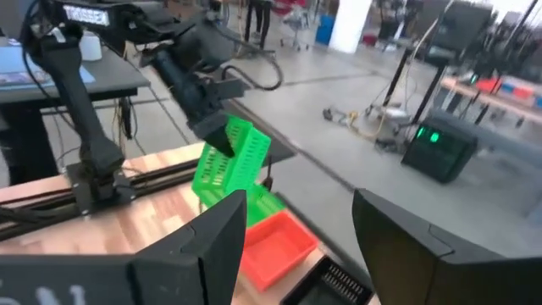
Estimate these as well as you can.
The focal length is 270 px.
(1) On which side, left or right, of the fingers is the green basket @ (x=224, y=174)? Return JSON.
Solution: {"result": "left"}
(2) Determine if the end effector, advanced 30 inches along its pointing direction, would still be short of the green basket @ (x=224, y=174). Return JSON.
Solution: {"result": false}
